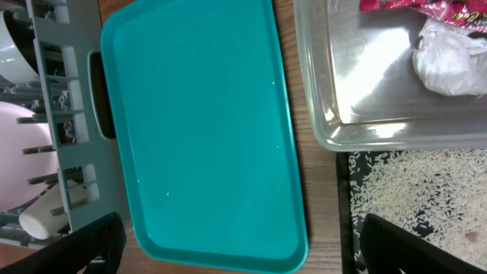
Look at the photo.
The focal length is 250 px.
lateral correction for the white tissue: right
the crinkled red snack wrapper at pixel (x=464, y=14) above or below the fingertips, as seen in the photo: above
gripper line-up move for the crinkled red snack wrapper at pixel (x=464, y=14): right: 176 mm, then up: 78 mm
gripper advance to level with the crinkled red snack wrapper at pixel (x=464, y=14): 146 mm
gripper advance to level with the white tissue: 144 mm
